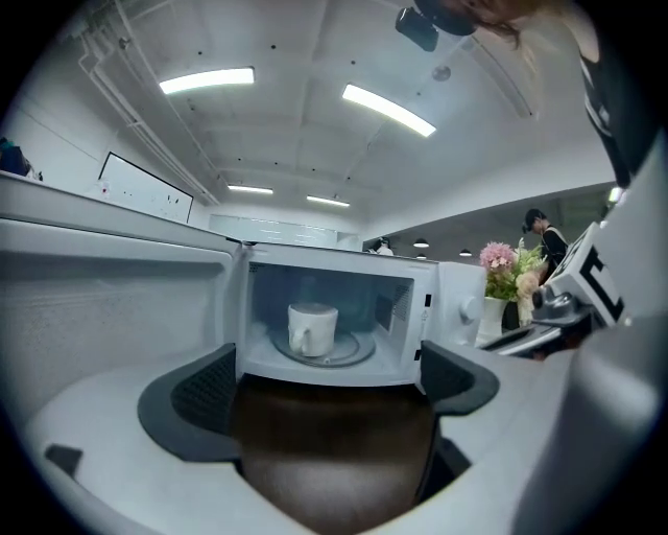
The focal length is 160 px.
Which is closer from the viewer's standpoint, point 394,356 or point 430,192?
point 394,356

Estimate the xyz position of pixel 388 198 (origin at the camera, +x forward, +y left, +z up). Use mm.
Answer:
(4341, -1654, 2065)

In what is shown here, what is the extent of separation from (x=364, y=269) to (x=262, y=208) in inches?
201.85

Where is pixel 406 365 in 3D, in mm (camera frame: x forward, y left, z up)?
(248, -135, -181)

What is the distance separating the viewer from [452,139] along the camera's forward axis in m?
2.053

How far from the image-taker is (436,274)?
246 mm

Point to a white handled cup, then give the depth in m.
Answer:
[311,327], 0.263 m

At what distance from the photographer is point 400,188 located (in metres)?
3.834

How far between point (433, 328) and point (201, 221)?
5604mm

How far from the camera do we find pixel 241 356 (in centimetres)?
23.3

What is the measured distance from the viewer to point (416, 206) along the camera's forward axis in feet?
10.985

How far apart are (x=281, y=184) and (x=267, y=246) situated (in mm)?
5208

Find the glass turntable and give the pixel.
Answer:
(350,353)

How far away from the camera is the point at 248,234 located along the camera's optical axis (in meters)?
4.363

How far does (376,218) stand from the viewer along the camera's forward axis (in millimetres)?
5015

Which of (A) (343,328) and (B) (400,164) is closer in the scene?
(A) (343,328)

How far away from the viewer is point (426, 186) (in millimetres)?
3012

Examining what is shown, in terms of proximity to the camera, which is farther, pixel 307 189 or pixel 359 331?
pixel 307 189

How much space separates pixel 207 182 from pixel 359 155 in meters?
3.955
